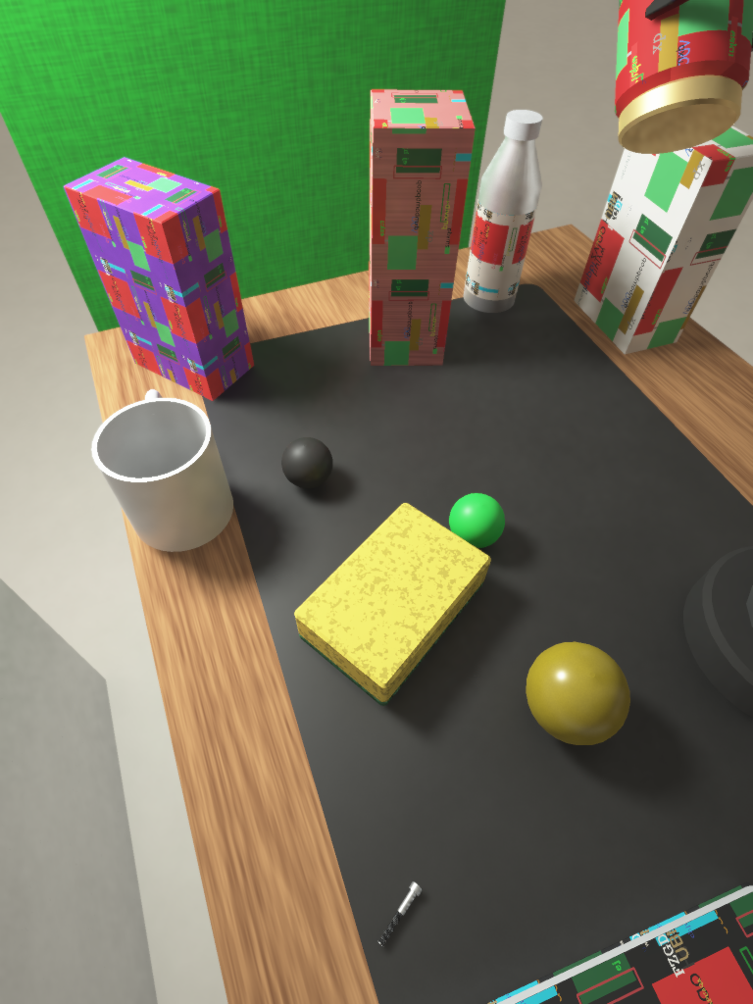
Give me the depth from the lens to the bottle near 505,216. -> Roughly 51.6 cm
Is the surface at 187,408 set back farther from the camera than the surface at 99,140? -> No
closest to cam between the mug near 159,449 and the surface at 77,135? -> The mug near 159,449
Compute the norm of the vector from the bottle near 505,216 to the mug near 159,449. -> Roughly 36.9 cm
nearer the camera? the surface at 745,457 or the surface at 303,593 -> The surface at 303,593
